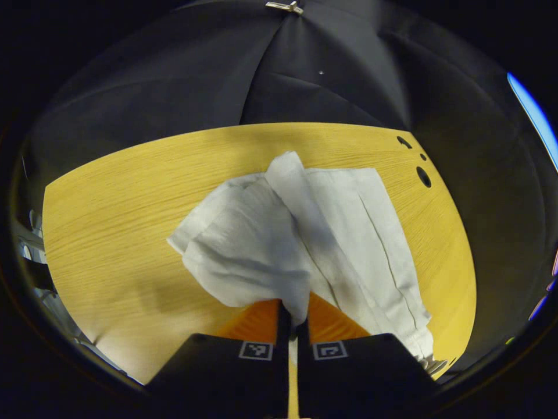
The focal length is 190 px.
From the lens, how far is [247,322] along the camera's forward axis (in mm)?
89

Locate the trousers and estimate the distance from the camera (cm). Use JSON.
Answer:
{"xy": [325, 233], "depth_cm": 16.1}

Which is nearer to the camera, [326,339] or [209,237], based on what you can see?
[326,339]

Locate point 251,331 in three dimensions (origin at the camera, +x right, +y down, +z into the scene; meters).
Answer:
(-0.016, 0.075, 0.080)

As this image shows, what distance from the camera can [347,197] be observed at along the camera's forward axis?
0.207m

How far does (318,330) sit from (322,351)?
24 mm

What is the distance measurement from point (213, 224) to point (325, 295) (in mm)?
120

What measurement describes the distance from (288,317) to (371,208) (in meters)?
0.176

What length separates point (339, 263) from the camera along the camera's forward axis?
0.506 feet

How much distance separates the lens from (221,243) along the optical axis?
0.454 ft

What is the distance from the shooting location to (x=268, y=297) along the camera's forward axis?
11.7cm

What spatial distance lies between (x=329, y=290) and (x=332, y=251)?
42 mm

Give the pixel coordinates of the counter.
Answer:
(117, 222)

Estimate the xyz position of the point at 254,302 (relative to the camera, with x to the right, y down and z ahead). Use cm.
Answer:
(-1.9, 7.4, 11.6)

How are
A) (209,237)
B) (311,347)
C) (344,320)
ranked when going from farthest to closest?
1. (209,237)
2. (344,320)
3. (311,347)

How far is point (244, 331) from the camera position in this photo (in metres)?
0.079

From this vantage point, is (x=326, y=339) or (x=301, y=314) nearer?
(x=326, y=339)

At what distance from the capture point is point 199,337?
0.064m

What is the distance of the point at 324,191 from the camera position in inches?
7.79
